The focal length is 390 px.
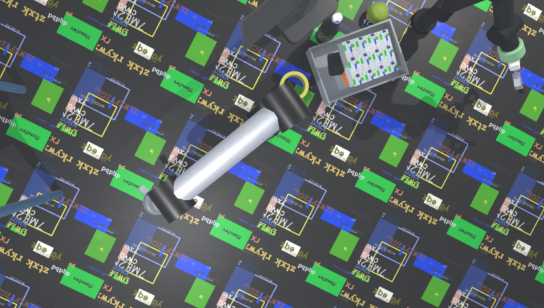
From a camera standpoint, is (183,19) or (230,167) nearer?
(230,167)

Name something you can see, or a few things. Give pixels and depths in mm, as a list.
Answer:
- bottle [329, 28]: 1250 mm
- book [367, 57]: 1300 mm

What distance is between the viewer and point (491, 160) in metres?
1.473

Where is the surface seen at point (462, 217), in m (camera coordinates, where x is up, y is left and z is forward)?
(-0.240, -0.712, 1.477)

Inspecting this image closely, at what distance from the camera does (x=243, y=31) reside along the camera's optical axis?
106.1 centimetres

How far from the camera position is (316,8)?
139.8cm

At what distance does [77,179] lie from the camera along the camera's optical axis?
4.562ft

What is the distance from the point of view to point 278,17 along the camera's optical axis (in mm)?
1220

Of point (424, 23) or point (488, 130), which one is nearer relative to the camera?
point (424, 23)

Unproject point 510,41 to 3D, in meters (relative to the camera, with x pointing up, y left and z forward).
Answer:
(0.324, -0.685, 1.132)

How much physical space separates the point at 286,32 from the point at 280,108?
519 millimetres

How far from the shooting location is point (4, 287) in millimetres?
1395

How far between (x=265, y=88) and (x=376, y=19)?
45.2 cm

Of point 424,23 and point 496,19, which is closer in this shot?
point 496,19

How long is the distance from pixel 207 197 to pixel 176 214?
36.8 centimetres

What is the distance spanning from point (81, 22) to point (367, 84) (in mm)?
1027

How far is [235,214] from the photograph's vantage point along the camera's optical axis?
4.686 feet

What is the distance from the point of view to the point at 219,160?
1030 millimetres
